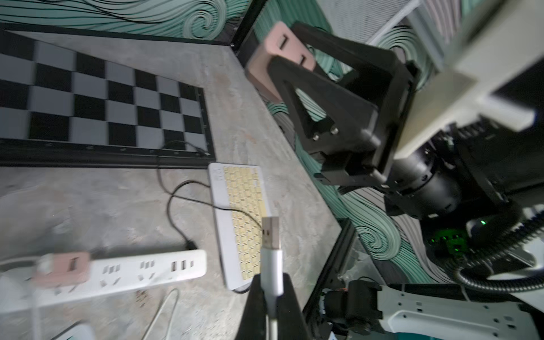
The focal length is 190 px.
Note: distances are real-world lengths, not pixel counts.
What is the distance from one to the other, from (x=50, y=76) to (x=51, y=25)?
15.6cm

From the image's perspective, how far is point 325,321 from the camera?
0.455 meters

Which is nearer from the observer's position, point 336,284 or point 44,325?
point 44,325

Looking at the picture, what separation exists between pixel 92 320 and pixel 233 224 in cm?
23.8

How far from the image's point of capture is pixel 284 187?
56.6cm

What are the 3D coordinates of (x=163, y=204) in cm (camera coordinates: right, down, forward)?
(-19.1, 5.5, 34.8)

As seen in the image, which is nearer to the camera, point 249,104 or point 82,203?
point 82,203

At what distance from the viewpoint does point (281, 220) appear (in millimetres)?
510

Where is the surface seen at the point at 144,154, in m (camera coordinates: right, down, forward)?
(-0.210, -0.029, 0.322)

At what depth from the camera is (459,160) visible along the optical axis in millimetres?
162

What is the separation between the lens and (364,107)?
0.126 m

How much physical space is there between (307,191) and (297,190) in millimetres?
49

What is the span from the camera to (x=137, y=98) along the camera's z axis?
0.350 m

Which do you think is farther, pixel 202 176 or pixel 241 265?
pixel 202 176

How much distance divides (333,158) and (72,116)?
0.371m

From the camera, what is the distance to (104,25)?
0.405 meters

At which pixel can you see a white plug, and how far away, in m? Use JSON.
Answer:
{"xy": [271, 253], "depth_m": 0.079}

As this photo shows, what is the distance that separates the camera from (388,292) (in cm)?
38.5
